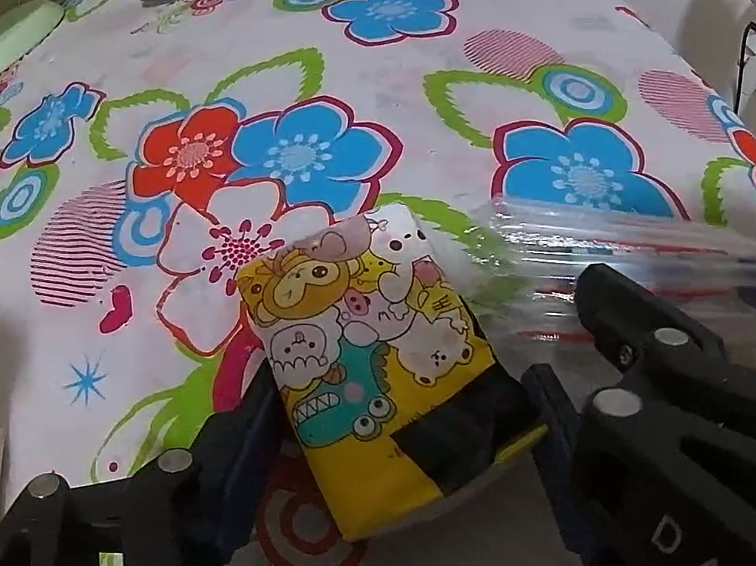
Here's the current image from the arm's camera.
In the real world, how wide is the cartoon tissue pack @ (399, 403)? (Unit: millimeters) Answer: The cartoon tissue pack @ (399, 403): about 48 mm.
